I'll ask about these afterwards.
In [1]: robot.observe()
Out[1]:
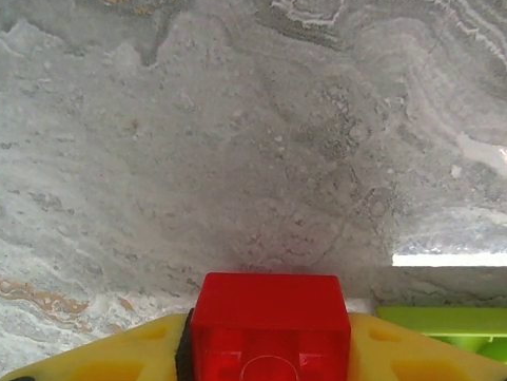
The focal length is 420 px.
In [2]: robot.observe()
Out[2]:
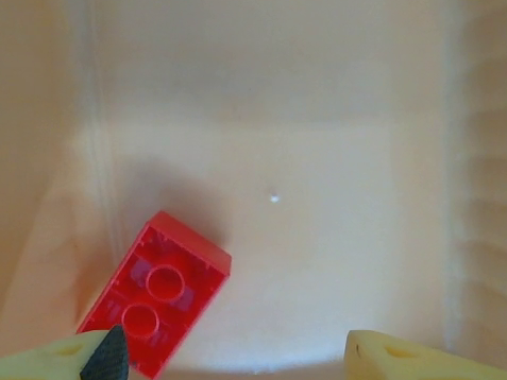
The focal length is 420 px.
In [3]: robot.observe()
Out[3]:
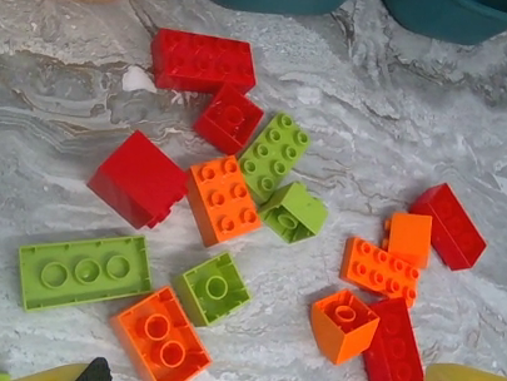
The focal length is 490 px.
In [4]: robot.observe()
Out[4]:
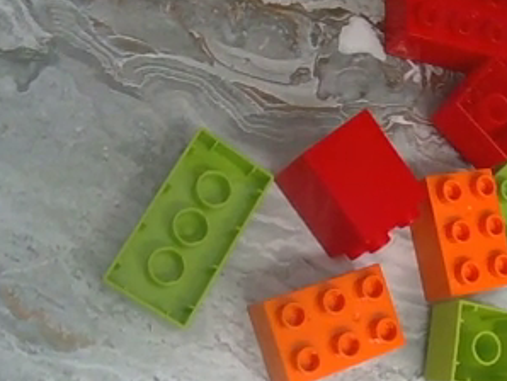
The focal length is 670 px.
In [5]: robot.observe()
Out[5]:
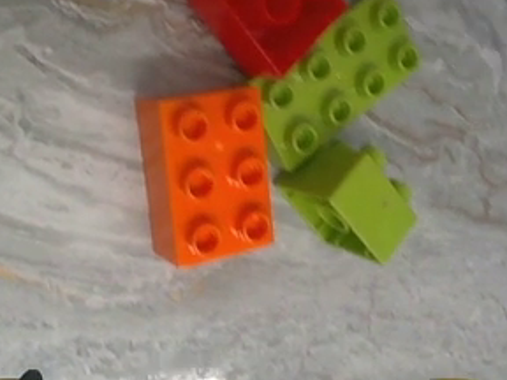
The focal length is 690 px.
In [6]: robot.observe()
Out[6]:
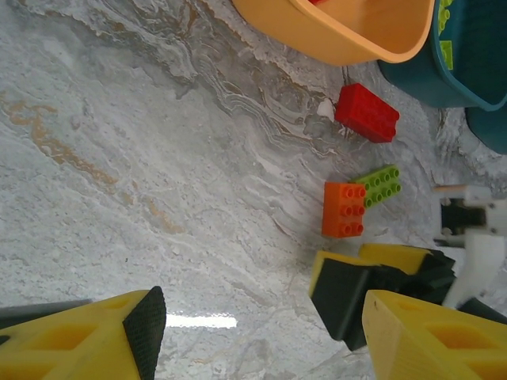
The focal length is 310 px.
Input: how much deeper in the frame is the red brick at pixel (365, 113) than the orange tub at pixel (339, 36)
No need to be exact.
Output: 8 cm
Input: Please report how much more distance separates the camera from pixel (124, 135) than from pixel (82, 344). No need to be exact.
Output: 13 cm
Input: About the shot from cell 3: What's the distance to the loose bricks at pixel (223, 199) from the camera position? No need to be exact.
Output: 29 cm
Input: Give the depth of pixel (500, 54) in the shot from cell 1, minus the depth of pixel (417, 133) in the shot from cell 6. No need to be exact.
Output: -27 cm
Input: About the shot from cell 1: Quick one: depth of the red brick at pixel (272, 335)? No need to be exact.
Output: 8 cm
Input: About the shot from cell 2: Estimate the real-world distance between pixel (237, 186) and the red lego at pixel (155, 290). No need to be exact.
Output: 5 cm
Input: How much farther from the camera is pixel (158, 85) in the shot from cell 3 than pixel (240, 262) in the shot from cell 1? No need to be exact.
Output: 21 cm
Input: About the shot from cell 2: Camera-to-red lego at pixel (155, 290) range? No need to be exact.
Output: 13 cm
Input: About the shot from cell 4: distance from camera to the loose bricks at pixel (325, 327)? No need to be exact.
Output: 23 cm
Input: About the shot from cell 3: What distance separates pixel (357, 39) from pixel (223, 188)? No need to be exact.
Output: 21 cm
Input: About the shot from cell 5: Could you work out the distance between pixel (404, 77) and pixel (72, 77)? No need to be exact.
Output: 11 cm
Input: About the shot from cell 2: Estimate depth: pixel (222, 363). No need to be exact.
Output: 16 cm
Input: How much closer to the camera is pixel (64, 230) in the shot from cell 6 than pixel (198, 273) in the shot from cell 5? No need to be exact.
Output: 5 cm
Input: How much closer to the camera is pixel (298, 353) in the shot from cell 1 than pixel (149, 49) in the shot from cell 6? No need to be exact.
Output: 11 cm
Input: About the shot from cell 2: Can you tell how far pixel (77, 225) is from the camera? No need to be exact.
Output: 13 cm
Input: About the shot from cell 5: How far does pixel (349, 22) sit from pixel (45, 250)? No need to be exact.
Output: 12 cm
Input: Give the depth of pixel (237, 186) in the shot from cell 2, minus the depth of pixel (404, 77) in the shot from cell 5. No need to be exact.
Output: -9 cm
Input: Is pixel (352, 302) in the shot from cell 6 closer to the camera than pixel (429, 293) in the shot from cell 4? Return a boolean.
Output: true
